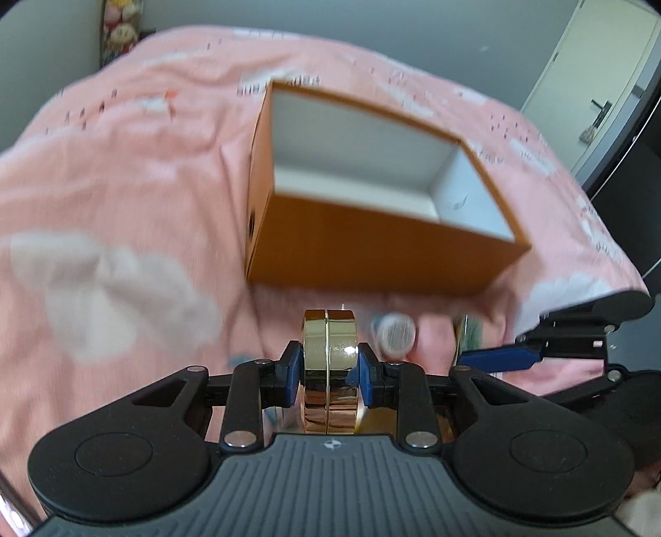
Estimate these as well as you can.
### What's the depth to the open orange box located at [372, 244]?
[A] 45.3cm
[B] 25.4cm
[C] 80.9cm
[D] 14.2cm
B

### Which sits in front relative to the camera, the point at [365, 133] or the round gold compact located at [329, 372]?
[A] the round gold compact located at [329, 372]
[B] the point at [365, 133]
A

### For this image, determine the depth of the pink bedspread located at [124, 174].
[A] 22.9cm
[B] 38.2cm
A

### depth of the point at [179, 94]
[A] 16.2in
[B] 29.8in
A

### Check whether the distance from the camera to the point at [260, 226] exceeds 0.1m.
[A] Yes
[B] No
A

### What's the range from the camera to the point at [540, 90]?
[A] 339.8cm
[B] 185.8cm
B

